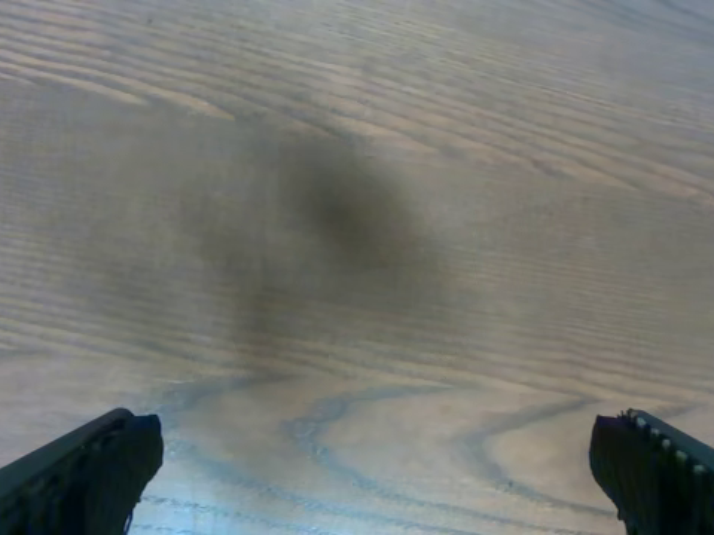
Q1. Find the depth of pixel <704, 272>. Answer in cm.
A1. Close to 38.9 cm.

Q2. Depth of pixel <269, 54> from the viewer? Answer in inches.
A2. I'd estimate 15.3 in.

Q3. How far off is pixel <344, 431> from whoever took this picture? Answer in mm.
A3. Maybe 305 mm.

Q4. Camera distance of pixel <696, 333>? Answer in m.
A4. Somewhere near 0.369 m.

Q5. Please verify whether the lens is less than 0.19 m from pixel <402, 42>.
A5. Nope

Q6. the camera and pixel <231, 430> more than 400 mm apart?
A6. Nope

